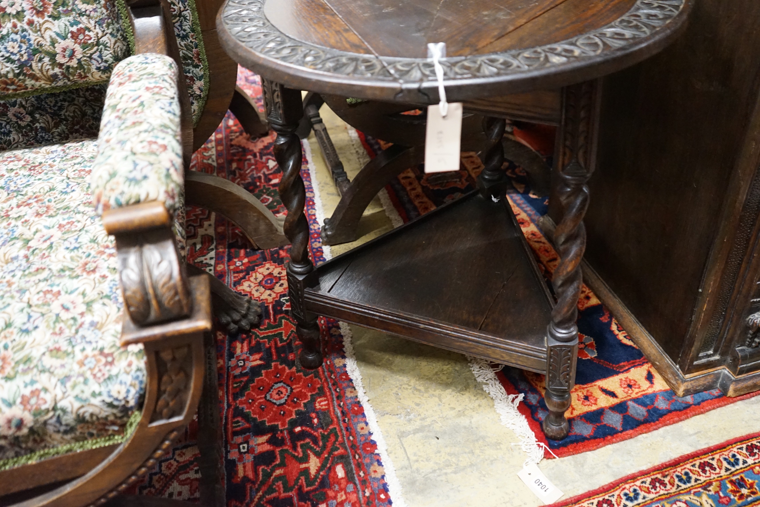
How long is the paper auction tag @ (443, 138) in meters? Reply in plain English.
That's around 0.09 m.
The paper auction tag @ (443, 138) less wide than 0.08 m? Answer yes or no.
Yes.
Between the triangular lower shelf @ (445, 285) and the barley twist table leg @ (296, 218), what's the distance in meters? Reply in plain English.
roughly 0.29 m
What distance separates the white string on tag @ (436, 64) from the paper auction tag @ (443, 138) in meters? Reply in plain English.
Roughly 0.10 m in a straight line.
